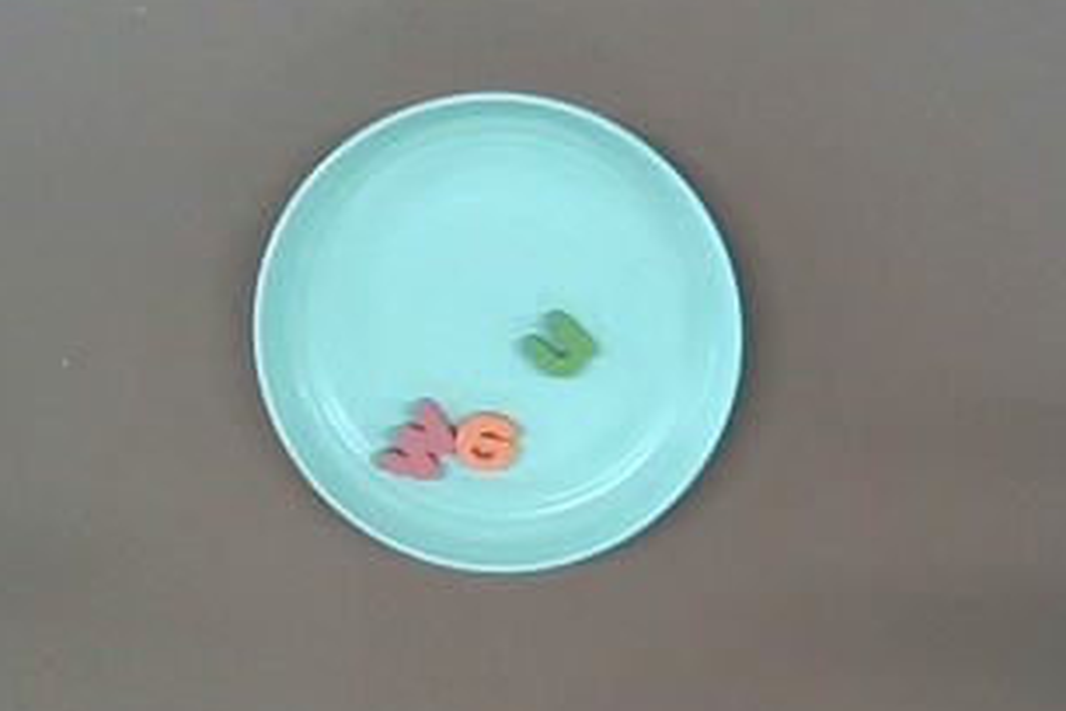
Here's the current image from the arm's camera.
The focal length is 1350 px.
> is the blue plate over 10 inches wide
No.
